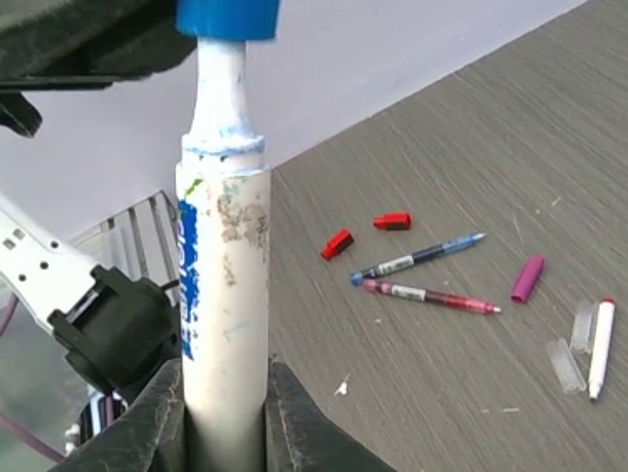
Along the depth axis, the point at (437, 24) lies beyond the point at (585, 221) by 23 cm.
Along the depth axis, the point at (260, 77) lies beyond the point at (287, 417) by 66 cm.
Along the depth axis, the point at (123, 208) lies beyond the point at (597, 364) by 34 cm.
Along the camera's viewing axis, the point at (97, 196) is 79 cm out.
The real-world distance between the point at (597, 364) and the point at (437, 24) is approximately 47 cm.
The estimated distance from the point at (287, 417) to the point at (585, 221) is 52 cm.
